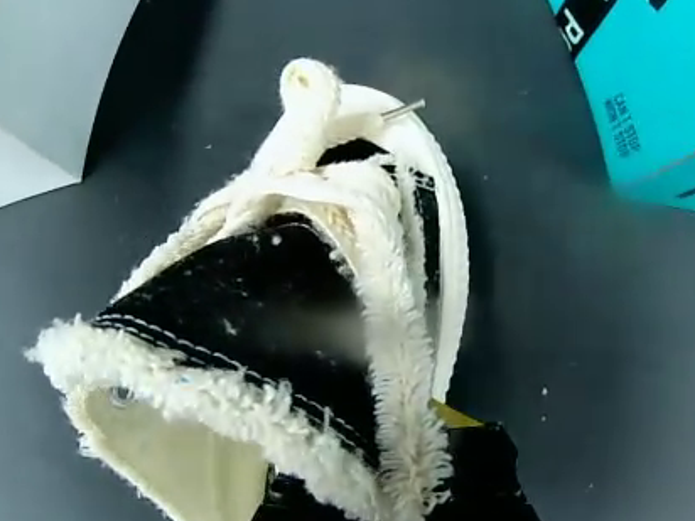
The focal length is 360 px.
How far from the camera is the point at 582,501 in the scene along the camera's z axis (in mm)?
165

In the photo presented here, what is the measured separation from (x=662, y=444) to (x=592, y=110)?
0.912 feet

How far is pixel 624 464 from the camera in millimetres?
169

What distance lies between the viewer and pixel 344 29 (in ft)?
0.702

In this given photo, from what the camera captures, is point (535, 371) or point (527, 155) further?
point (527, 155)

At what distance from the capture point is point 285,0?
8.60 inches

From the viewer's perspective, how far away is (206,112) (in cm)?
20.1

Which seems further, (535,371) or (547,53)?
(547,53)

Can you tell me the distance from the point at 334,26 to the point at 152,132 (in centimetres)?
14.3

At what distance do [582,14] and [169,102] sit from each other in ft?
1.048

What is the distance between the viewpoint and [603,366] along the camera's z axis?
181mm

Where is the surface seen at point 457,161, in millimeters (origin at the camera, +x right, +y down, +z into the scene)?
(64, -60, 199)

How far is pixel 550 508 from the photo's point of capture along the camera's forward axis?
0.165 m

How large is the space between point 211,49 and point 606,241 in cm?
30.7

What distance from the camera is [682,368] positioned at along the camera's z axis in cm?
18.1

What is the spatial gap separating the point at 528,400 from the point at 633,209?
16.3cm

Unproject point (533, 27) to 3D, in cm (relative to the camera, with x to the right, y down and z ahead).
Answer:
(14.9, -20.0, 22.3)

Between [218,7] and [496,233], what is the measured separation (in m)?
0.269

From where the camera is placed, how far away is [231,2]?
218mm

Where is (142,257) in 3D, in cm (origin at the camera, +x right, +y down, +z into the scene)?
(-12.2, -0.2, 18.5)

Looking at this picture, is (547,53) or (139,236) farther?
(547,53)
